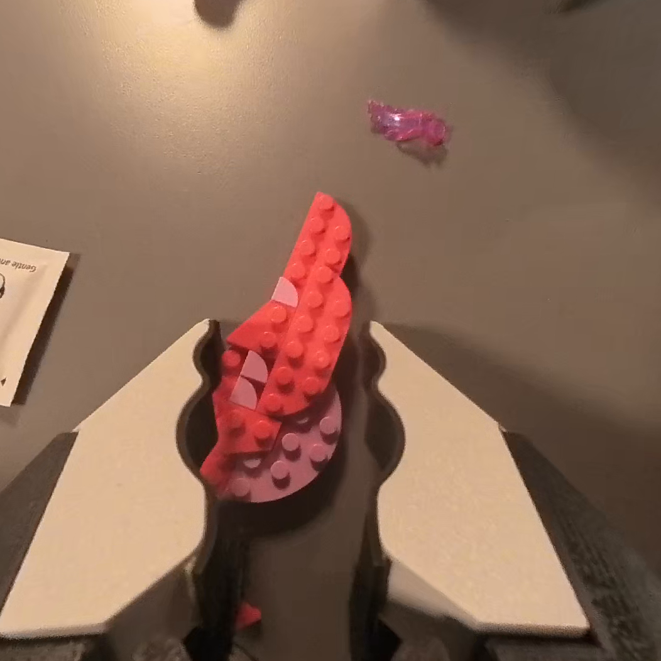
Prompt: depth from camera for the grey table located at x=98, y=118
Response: Roughly 6.9 in

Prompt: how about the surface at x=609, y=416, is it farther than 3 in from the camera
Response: Yes

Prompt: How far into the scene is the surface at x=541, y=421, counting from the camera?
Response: Roughly 6.0 in

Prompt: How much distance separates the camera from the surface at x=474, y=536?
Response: Roughly 2.9 in

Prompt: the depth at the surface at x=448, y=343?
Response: Roughly 6.2 in

